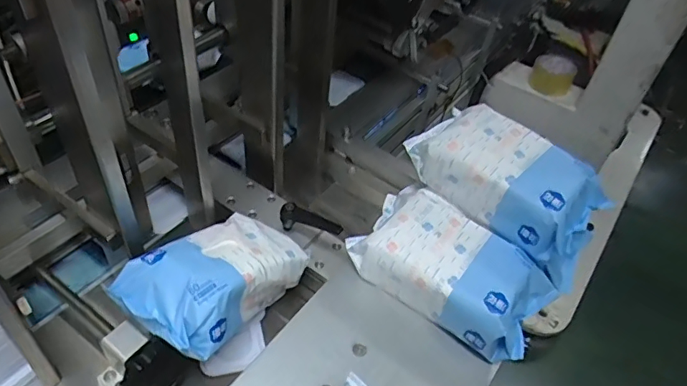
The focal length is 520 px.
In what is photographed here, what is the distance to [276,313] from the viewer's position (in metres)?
0.543

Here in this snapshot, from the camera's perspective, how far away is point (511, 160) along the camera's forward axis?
491 mm

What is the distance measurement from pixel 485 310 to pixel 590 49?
0.857 meters

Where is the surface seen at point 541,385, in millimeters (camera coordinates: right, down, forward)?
(589, 572, 1532)

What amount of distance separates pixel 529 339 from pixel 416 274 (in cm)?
124.7

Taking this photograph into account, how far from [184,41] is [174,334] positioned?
9.13 inches

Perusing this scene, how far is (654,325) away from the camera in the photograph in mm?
1570

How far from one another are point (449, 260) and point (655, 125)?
2338mm

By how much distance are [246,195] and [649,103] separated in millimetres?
2168

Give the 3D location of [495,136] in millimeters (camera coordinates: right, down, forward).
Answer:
(151, -56, 510)

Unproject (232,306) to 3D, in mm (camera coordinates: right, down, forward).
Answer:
(-94, 96, 439)

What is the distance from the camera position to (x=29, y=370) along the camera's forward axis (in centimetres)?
43.3

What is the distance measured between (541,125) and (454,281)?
773 mm

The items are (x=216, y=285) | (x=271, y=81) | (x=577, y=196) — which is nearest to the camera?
(x=216, y=285)

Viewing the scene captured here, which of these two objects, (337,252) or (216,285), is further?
(337,252)

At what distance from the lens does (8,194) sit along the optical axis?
0.529 m

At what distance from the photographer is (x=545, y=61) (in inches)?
41.73

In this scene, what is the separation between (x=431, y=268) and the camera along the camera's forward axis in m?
0.470

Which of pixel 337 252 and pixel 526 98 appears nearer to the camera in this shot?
pixel 337 252

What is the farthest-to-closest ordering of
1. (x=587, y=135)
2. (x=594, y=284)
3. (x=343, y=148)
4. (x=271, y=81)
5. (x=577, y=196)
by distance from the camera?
(x=594, y=284) → (x=587, y=135) → (x=343, y=148) → (x=271, y=81) → (x=577, y=196)

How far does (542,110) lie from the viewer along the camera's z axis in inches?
42.33

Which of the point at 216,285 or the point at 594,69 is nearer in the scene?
the point at 216,285

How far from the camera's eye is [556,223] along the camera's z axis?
1.480 ft
